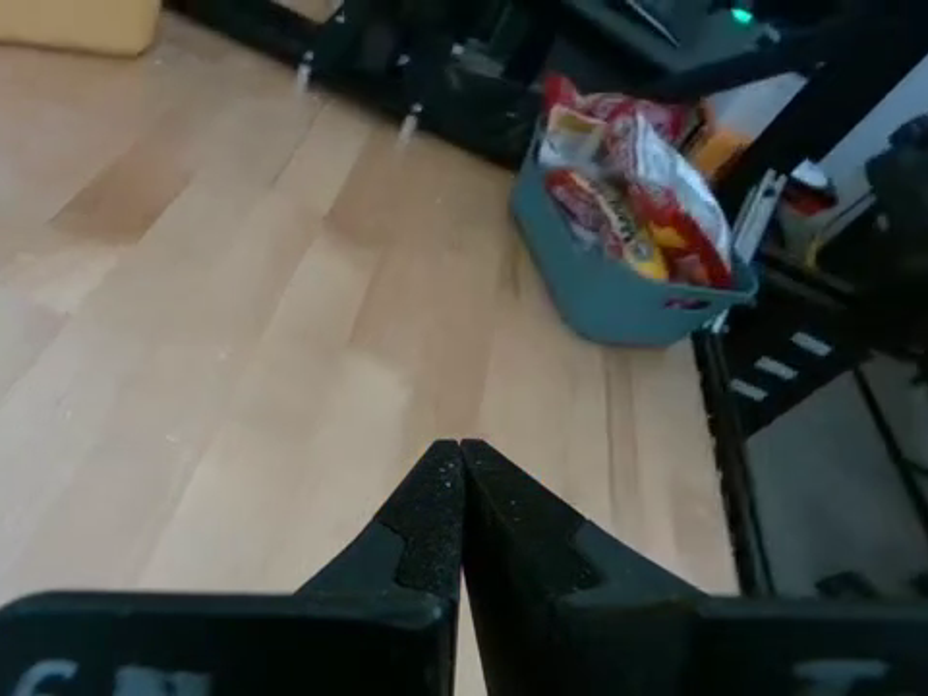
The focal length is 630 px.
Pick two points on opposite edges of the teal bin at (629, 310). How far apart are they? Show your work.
Actual size: about 17.6 cm
Opposite edges: (515, 215), (703, 322)
Size in the image = sqrt((703 - 515)^2 + (322 - 215)^2) = 216 px
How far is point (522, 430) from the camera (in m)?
0.400
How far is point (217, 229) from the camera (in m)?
0.410
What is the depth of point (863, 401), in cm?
230.2
